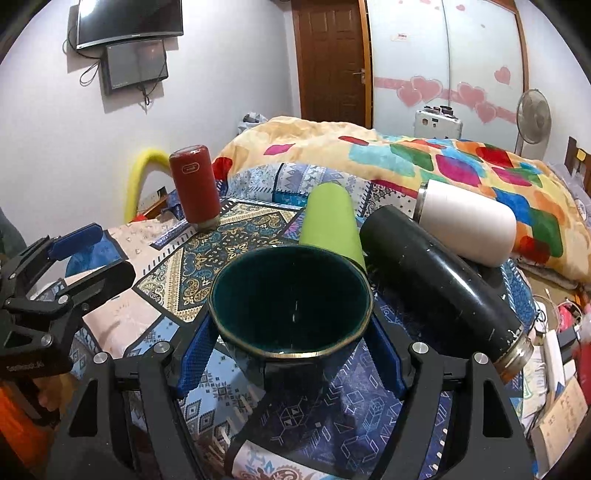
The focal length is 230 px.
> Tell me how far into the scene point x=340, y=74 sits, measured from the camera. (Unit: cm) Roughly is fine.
approx. 200 cm
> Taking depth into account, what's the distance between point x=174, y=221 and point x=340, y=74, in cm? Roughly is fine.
approx. 251 cm
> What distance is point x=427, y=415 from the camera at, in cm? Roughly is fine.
approx. 4 cm
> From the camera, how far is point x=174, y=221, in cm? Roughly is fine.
approx. 56 cm
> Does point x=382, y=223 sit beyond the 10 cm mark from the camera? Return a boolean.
true
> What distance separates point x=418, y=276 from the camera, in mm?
approx. 163 mm
